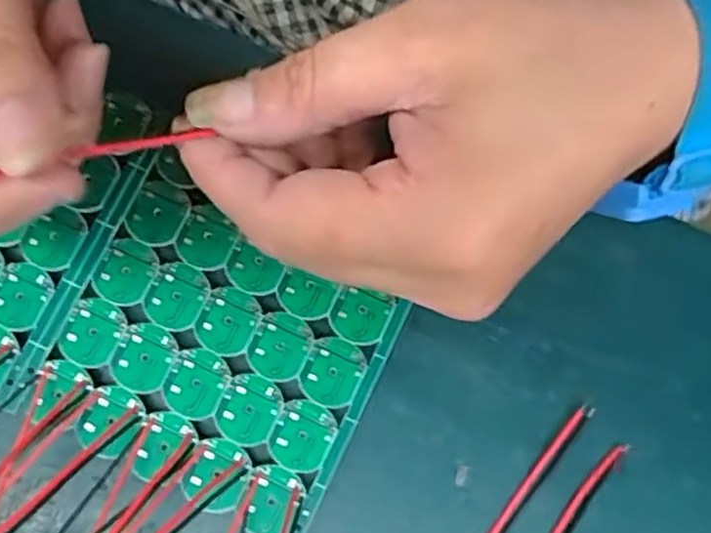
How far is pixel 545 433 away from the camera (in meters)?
0.241

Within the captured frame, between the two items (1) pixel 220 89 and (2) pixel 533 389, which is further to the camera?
(2) pixel 533 389

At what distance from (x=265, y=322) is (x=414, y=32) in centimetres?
10.4

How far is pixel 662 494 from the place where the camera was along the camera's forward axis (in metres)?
0.240

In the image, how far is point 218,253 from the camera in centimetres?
23.6

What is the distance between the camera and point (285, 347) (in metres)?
0.231

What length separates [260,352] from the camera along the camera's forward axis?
9.06 inches

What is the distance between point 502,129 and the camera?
162 mm

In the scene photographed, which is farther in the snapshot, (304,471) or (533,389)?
(533,389)

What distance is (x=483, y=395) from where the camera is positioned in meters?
0.244

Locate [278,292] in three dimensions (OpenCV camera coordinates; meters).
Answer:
(-0.025, 0.008, 0.235)

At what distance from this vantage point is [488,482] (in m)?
0.237

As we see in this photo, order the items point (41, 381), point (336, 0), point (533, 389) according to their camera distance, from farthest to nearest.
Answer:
point (336, 0), point (533, 389), point (41, 381)

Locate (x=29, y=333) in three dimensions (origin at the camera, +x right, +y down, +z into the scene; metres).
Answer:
(-0.104, 0.021, 0.226)

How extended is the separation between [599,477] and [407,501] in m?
0.061

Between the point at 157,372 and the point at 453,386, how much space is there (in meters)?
0.096

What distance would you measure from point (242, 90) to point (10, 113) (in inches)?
2.20

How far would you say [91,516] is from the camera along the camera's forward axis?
0.724ft

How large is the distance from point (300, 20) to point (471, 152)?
19.7 centimetres

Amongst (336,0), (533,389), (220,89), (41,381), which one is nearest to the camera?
(220,89)

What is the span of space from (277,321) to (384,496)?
66 mm

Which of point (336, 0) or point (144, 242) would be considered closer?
point (144, 242)

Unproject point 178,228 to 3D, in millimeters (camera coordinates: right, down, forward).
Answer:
(-58, -12, 238)
